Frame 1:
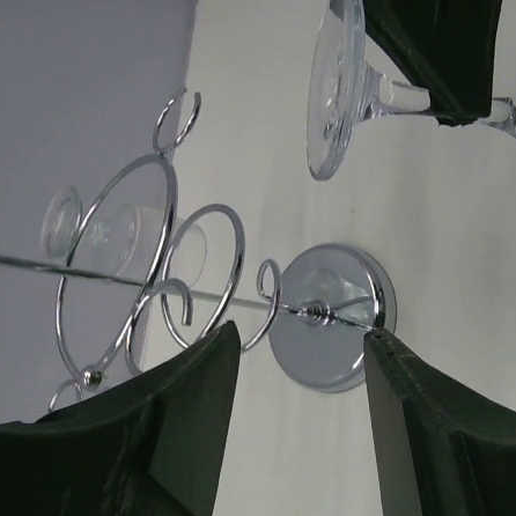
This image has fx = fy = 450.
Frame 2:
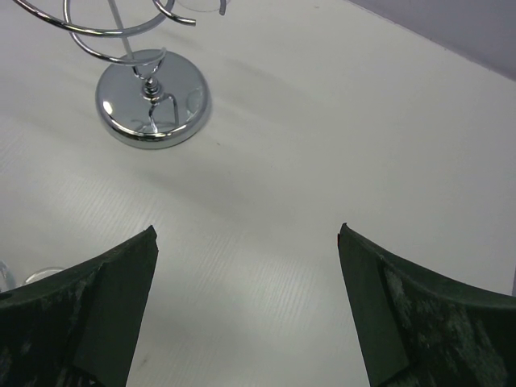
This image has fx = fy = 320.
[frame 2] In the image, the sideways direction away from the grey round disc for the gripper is right.
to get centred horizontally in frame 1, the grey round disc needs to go left.
